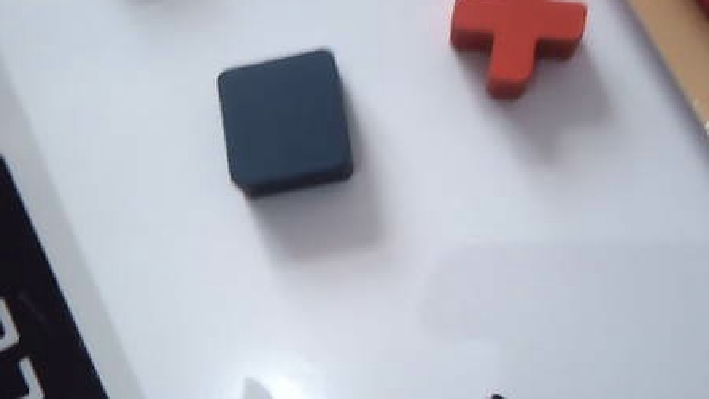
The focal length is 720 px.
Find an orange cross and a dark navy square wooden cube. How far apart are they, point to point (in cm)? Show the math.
Orange cross: at (515, 24), depth ≈ 19.1 cm
Dark navy square wooden cube: at (283, 112), depth ≈ 19.5 cm
Gap across the image ≈ 6.5 cm
Depth gap = 19.5 - 19.1 = 0.4 cm
Straight-line distance = √(gap across the image² + depth gap²) = √(6.5² + 0.4²) = 6.5 cm
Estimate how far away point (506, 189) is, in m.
0.20
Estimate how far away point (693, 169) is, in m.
0.19
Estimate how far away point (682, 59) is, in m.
0.19
